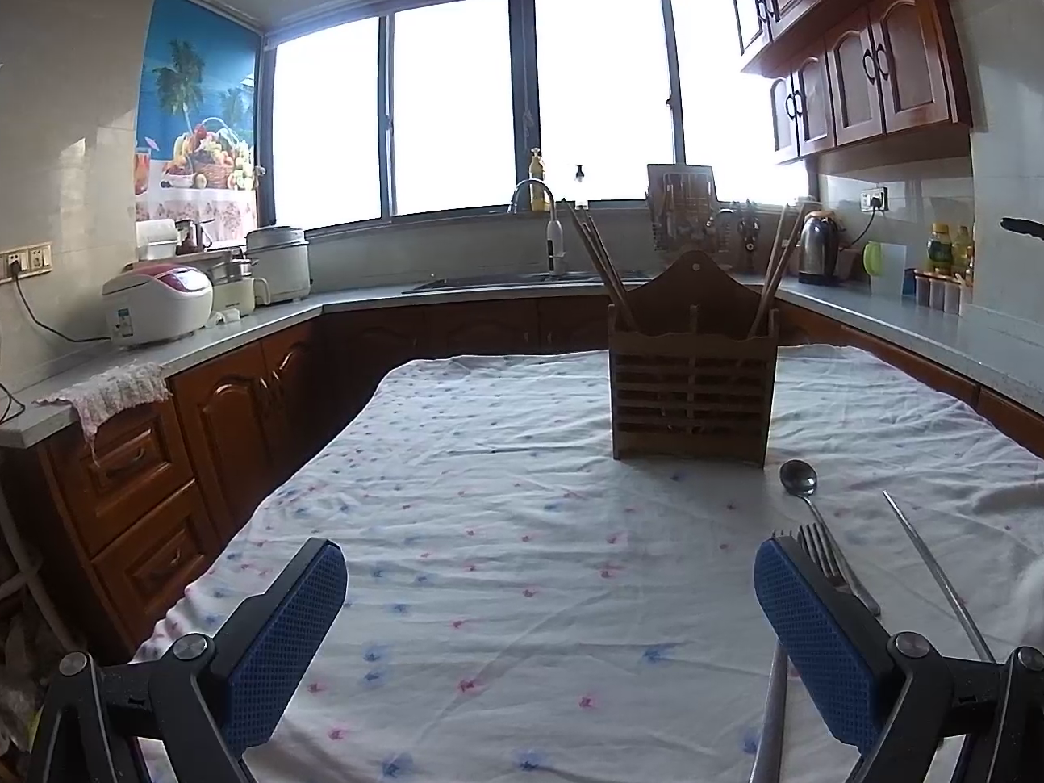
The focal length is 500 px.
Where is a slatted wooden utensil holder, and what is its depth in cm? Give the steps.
Position in the image: (693, 382)
Edge pixels: (609, 353), (775, 360)
Size in pixels = sqrt((775 - 609)^2 + (360 - 353)^2) = 166 px
Actual size: about 14.4 cm
Distance from the camera = focal length * actual size / size in pixels = 500 * 14.4 / 166 = 43.4 cm
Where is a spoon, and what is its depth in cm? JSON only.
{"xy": [795, 473], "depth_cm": 37.4}
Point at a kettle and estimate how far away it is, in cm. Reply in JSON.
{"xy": [818, 244], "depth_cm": 138.3}
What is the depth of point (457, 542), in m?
0.332
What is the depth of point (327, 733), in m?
0.174
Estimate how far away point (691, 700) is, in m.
0.194
